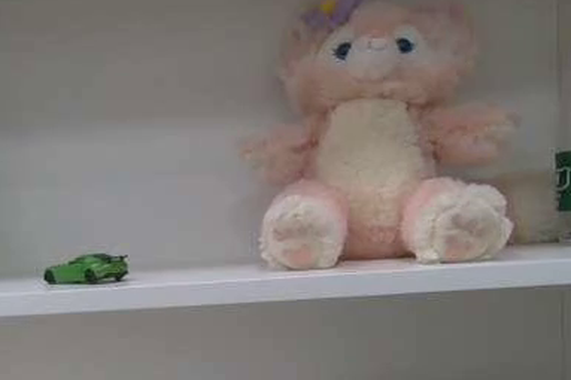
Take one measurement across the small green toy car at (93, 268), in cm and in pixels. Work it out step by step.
Physical size ≈ 7.4 cm
Edge pixels: (46, 268), (127, 268)
Size in pixels = 127 − 46 = 81 px
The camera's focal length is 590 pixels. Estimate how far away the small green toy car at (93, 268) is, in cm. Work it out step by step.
Distance from the camera = focal length × physical size ÷ size in pixels = 590 × 7.4 ÷ 81 = 53.9 cm
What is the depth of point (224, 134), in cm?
67.4
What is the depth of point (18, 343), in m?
0.72
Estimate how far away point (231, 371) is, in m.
0.70
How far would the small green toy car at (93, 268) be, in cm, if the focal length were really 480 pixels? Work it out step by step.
Distance from the camera = focal length × physical size ÷ size in pixels = 480 × 7.4 ÷ 81 = 43.9 cm
